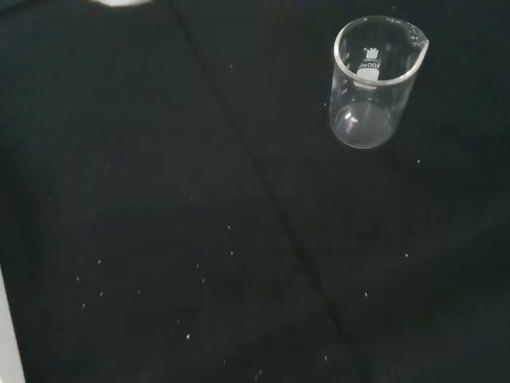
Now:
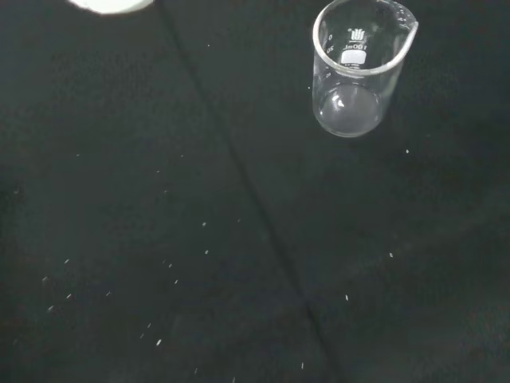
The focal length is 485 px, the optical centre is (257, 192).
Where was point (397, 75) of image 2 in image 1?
[409, 89]
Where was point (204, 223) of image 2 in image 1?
[228, 227]
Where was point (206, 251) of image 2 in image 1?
[231, 253]
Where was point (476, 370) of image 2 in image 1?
[490, 364]
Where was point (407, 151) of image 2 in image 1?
[418, 161]
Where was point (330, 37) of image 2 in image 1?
[347, 55]
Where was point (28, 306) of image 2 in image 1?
[61, 305]
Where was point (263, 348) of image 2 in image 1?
[286, 343]
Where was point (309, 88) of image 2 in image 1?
[325, 104]
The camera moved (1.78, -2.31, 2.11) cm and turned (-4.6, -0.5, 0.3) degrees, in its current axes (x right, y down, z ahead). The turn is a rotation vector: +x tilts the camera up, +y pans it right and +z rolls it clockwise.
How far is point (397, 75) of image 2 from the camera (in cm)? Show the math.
In image 1: (409, 89)
Lens distortion: small
Without the rotation = (409, 89) rotated by (4.6, 0.5, -0.3) degrees = (416, 46)
Shift in y = 46 − 75 = -29 px
Pixels from centre = 46 − 192 = -146 px
Depth = (focal length × move down − pixels from centre × move ahead) / shift = (485 × (-2.31) − (-146) × 2.11) / (-29) = (-1120.35 − (-308.06)) / (-29) = -812.29 / (-29) = 28.0 cm
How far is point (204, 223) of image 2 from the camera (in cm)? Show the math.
In image 1: (228, 227)
Lens distortion: small
Without the rotation = (228, 227) rotated by (4.6, 0.5, -0.3) degrees = (232, 188)
Shift in y = 188 − 223 = -35 px
Pixels from centre = 188 − 192 = -4 px
Depth = (focal length × move down − pixels from centre × move ahead) / shift = (485 × (-2.31) − (-4) × 2.11) / (-35) = (-1120.35 − (-8.44)) / (-35) = -1111.91 / (-35) = 31.8 cm
